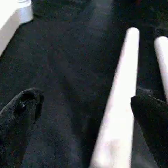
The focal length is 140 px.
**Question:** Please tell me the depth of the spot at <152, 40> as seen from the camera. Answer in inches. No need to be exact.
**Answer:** approx. 15 inches

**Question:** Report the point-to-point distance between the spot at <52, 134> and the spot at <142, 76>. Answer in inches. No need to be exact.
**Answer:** approx. 8 inches

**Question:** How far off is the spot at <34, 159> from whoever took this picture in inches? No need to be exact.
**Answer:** approx. 6 inches

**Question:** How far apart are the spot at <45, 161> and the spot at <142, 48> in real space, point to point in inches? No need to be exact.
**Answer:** approx. 12 inches

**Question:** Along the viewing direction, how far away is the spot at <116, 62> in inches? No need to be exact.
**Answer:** approx. 11 inches

